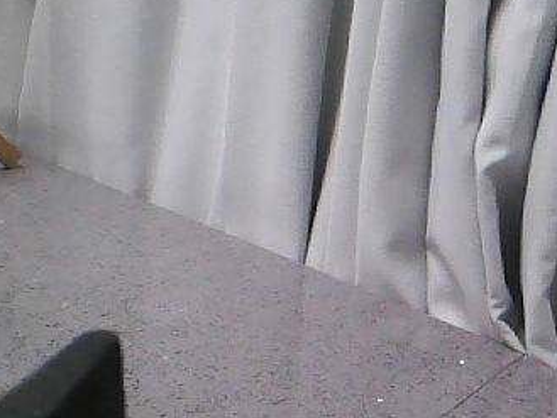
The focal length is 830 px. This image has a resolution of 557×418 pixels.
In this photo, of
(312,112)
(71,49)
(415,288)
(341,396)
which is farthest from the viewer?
(71,49)

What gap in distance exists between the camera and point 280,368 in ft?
1.71

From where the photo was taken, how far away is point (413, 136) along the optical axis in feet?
2.01

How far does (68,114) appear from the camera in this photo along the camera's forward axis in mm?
850

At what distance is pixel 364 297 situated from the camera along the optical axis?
64.5 cm

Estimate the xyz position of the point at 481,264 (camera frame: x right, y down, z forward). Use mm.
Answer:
(144, 40, 579)

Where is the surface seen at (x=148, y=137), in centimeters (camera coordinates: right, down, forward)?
(-12.3, -6.8, 81.1)

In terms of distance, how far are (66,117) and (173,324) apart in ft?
1.18

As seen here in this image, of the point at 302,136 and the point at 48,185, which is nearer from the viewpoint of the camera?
the point at 302,136

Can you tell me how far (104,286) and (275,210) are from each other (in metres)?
0.16

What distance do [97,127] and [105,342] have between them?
0.74 m

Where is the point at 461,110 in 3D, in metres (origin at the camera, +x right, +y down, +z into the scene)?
(0.126, -0.068, 0.560)

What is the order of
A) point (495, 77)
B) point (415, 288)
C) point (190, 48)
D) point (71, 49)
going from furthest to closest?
1. point (71, 49)
2. point (190, 48)
3. point (415, 288)
4. point (495, 77)

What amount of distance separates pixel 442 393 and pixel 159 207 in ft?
1.21

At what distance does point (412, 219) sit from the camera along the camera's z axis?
62.8 centimetres

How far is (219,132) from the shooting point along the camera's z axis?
0.75 metres

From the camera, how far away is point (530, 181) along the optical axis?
54.4 centimetres

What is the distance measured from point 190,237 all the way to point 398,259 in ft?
0.62

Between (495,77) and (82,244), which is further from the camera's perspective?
(82,244)

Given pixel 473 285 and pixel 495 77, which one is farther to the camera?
pixel 473 285

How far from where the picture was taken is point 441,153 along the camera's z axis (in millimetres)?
590

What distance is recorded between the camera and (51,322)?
0.55 meters

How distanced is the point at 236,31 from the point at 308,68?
0.244 feet
